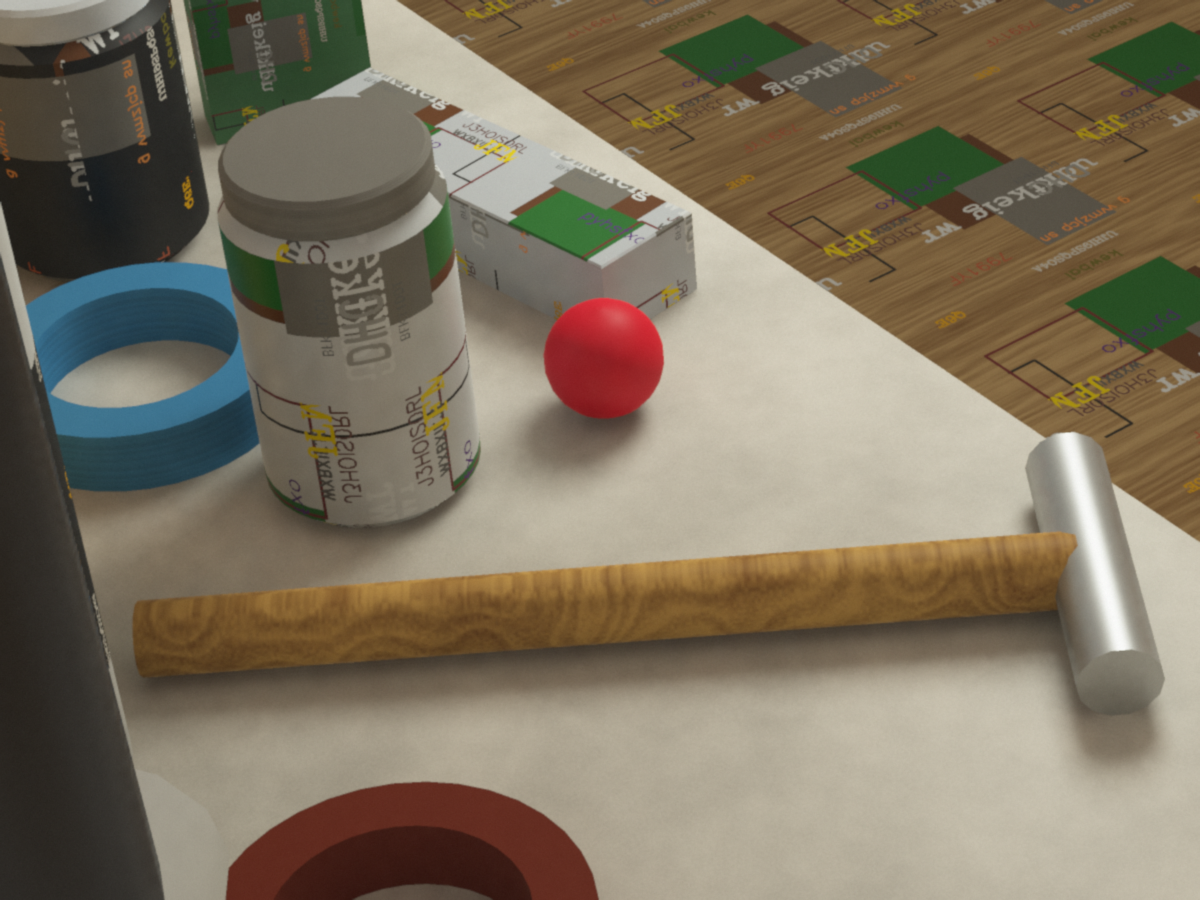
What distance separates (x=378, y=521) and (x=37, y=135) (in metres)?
0.22

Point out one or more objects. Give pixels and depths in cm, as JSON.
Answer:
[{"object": "hammer", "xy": [715, 598], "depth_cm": 89.5}]

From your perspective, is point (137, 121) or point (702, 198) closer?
point (137, 121)

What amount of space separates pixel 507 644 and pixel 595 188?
23.4 centimetres

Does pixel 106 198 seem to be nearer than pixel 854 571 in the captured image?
No

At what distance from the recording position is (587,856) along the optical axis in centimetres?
83.7

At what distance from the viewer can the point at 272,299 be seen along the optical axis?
915mm

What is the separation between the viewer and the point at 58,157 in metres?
1.07

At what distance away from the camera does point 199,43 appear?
115.9 centimetres

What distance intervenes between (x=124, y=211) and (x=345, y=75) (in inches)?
5.54

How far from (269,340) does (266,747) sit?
136mm

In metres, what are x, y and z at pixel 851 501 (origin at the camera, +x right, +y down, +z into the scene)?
(0.086, 0.018, 0.962)

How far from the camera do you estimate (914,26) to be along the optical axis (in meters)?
2.58

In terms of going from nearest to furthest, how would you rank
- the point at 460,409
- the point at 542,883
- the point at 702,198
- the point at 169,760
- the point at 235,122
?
the point at 542,883 < the point at 169,760 < the point at 460,409 < the point at 235,122 < the point at 702,198

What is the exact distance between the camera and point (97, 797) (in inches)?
22.23

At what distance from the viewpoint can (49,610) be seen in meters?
0.54

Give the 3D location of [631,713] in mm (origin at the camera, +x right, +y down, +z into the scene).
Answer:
(10, 82, 886)

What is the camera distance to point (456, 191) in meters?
1.08
